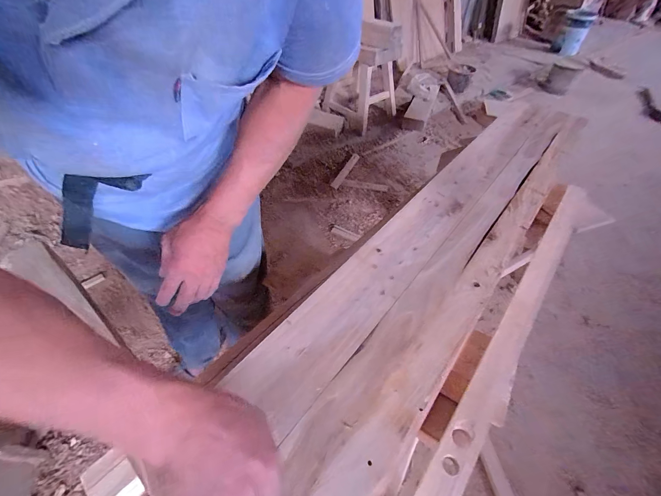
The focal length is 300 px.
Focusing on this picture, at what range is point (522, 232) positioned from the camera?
0.643 meters

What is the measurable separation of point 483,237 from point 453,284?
0.162m

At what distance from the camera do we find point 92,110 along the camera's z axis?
8.54 inches

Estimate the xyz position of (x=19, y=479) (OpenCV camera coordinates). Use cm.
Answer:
(-87.9, 65.5, 83.6)

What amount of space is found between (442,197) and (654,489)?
110.1 cm

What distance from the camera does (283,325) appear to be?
47.5cm

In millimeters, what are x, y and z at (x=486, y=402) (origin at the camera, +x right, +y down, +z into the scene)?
(279, 275, 529)

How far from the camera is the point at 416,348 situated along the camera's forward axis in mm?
453

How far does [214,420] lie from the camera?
256mm

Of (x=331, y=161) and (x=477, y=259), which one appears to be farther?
(x=331, y=161)

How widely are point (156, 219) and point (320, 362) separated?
341 mm

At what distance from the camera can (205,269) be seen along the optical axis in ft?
1.440

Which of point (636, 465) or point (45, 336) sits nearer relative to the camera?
point (45, 336)

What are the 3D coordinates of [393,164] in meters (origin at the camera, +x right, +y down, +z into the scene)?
(0.447, -0.591, 2.093)

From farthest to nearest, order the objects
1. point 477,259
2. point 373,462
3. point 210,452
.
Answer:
1. point 477,259
2. point 373,462
3. point 210,452

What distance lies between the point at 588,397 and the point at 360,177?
4.936 feet

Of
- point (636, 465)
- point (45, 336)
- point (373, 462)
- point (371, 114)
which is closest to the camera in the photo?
point (45, 336)

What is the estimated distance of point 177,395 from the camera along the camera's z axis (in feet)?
0.821

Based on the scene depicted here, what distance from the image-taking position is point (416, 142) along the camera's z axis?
2.295 m

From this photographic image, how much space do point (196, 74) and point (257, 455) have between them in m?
0.314

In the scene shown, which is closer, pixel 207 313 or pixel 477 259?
pixel 477 259

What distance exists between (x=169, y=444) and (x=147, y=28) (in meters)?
0.301

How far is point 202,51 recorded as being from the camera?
0.214m
